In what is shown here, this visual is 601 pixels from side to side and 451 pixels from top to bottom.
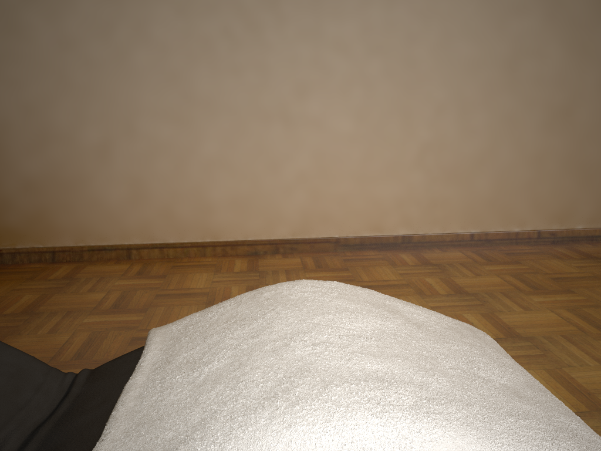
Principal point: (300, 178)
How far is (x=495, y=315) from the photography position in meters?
2.29

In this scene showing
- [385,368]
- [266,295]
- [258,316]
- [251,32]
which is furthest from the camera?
[251,32]

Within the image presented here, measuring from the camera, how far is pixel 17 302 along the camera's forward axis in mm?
2540

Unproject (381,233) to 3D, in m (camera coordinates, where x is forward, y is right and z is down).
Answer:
(3.43, 0.53, 0.36)

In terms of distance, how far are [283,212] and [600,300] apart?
5.94 ft

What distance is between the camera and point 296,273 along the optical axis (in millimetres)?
2935

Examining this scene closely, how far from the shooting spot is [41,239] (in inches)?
127

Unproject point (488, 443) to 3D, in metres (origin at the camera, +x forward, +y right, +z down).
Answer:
(0.66, 0.24, 0.34)

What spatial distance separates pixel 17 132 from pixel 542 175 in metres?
3.37

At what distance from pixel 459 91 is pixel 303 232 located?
4.47ft

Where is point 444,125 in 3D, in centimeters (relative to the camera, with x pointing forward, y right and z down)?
(338, 94, -34)

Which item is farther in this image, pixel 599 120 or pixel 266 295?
pixel 599 120

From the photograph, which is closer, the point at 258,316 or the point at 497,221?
the point at 258,316

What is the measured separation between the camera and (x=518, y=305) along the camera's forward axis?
7.90ft

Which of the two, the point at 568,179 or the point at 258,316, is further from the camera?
the point at 568,179

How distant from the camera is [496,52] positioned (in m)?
3.36

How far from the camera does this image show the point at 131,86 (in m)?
3.18

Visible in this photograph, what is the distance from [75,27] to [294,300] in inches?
107

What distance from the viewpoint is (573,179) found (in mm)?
3508

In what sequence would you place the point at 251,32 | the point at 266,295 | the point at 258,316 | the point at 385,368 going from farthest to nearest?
the point at 251,32 → the point at 266,295 → the point at 258,316 → the point at 385,368

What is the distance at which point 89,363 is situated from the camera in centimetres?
189

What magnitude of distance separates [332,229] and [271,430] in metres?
2.76

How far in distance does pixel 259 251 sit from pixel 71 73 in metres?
1.59
